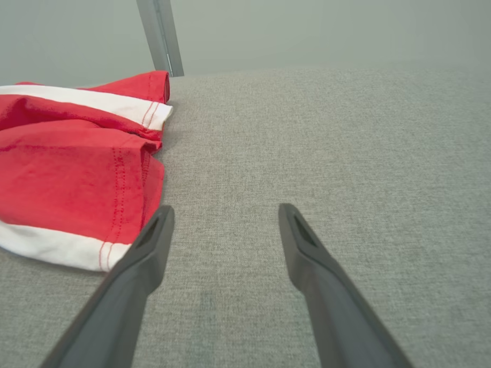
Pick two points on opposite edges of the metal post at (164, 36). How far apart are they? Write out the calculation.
True size ≈ 7.4 cm
Edges: (146, 40), (176, 35)
Size in pixels = √((176 − 146)² + (40 − 35)²) = 30 px
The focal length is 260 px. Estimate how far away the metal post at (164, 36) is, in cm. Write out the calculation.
Depth = focal length × true size / size in pixels = 260 × 7.4 / 30 = 64.1 cm
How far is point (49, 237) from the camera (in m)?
0.150
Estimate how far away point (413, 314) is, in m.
0.123
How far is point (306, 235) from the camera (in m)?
0.089
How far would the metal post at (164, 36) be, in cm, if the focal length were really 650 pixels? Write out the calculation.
Depth = focal length × true size / size in pixels = 650 × 7.4 / 30 = 160.3 cm
